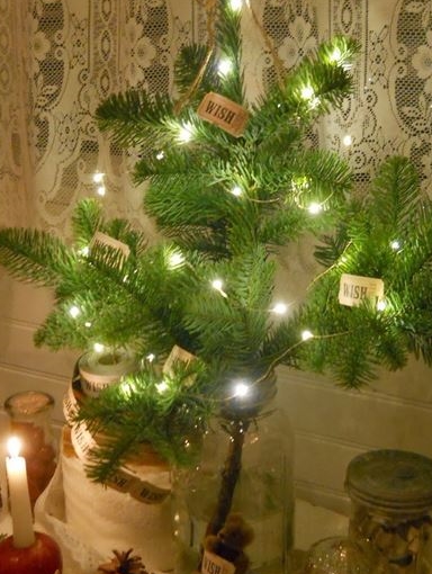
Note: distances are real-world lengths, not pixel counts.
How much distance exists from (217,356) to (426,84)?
401mm

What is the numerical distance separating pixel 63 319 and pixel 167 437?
0.19m

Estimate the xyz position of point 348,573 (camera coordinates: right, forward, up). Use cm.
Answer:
(13, 91, -28)

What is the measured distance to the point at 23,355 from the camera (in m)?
1.55

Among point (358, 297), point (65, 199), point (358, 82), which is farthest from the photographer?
point (65, 199)

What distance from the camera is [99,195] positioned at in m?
1.23

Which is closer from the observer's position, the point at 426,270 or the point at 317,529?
the point at 426,270

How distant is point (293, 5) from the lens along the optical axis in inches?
41.8

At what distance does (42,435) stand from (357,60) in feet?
2.11

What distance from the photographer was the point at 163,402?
0.88 m

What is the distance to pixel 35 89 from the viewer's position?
1207 millimetres

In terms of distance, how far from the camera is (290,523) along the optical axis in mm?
1058

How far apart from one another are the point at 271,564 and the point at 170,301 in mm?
339

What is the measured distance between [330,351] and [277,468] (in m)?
0.20

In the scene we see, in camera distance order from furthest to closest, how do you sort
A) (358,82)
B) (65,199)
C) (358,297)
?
(65,199)
(358,82)
(358,297)

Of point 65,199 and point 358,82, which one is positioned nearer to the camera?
point 358,82

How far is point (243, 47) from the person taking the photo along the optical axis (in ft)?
3.60

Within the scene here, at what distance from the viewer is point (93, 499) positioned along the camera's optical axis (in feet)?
3.58

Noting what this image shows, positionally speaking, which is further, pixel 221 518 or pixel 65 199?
pixel 65 199

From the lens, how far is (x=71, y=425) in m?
1.09

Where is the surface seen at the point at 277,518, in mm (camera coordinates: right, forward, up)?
(68, 1033, -258)

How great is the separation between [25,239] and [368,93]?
1.39 feet

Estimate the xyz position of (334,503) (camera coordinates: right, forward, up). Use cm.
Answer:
(17, 136, -32)
